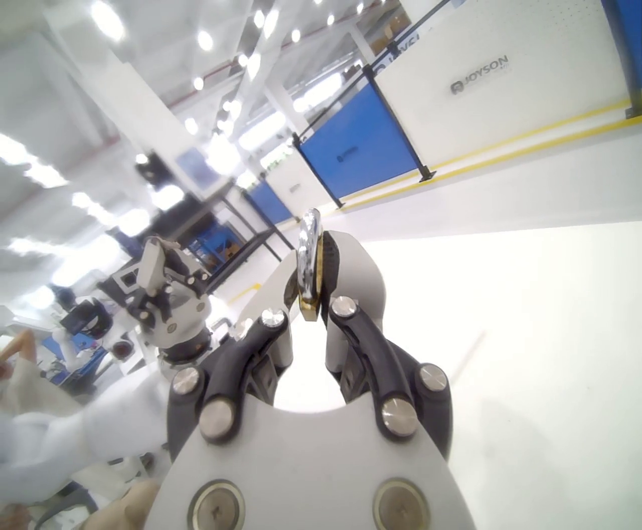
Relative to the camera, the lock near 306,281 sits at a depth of 0.12 m.
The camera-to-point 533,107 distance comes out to 1.51 m.
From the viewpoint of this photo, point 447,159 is 2.21 m away.
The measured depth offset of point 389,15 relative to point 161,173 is 1.80 m.
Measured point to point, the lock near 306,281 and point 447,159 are 2.60 m apart.
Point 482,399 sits 0.28 m from the camera.
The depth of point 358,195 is 3.36 m.
